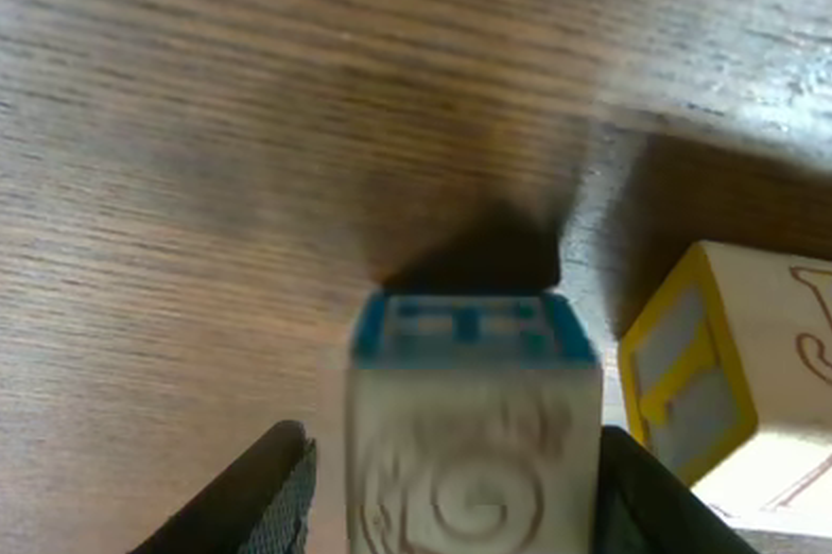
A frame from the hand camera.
> How far should the fingers shift up or down, in the wrist frame, to be in line with the block at (x=472, y=383) (inches)? Use a full sentence.
In the gripper frame, the vertical correction needed to align with the block at (x=472, y=383) is 0.8 inches up.
> What is the depth value of the block at (x=472, y=383) (inches)? Use a full sentence.
The distance between the camera and the block at (x=472, y=383) comes out to 3.1 inches.
